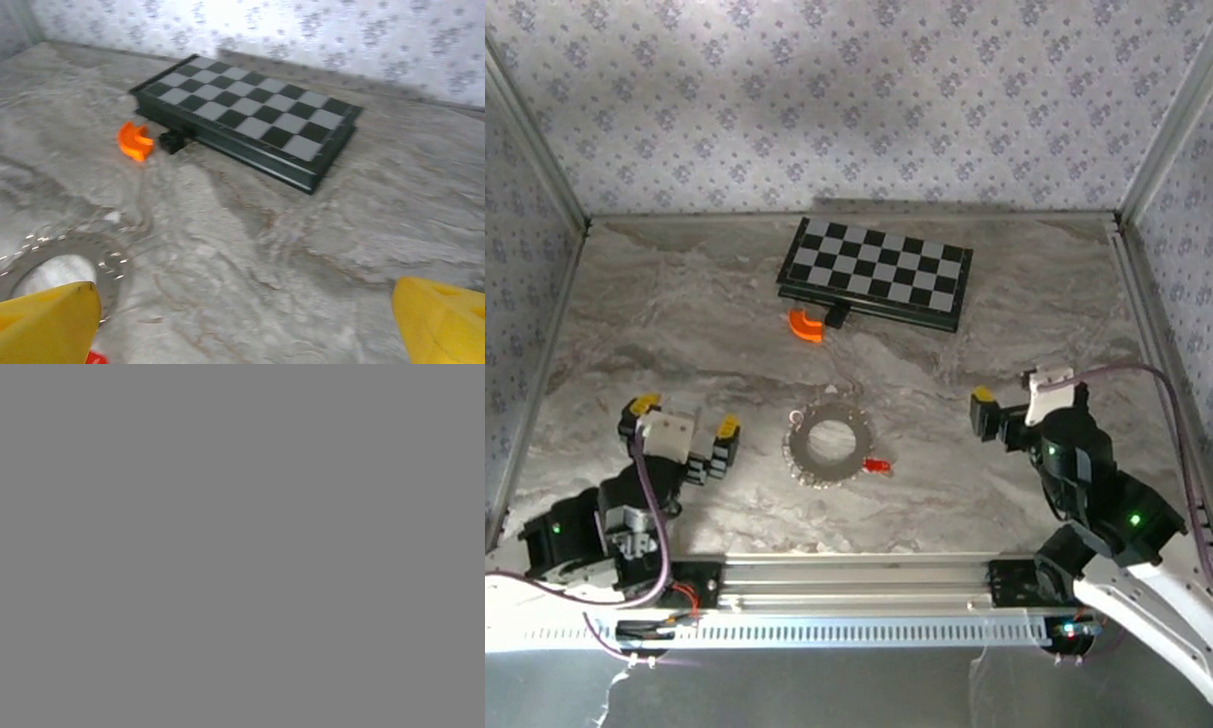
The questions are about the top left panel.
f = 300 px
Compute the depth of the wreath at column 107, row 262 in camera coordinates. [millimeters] 336 mm
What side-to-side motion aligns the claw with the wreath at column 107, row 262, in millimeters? left by 156 mm
